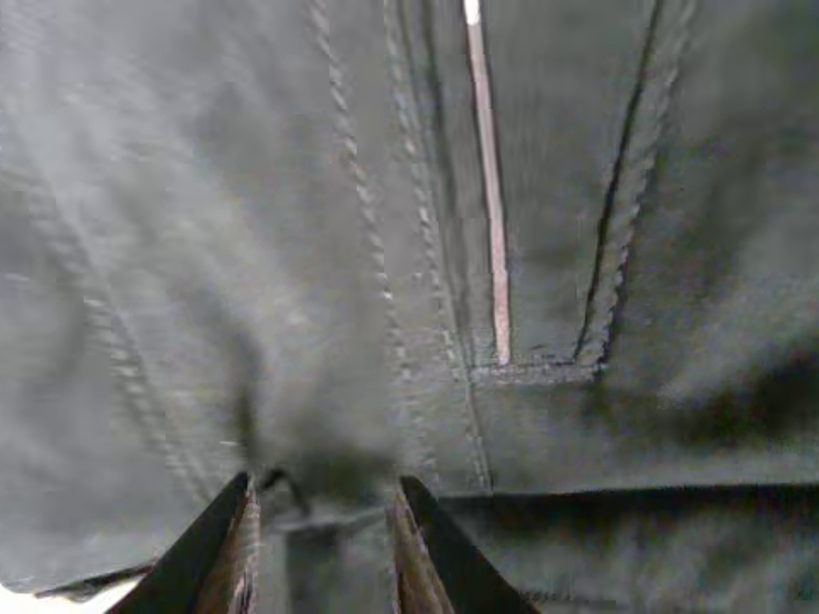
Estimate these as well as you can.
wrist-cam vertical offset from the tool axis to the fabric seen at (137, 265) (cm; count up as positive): 3.3
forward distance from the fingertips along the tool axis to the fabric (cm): 2.7
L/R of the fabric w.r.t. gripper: left
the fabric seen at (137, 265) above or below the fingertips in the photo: above
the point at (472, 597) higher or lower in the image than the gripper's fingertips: lower
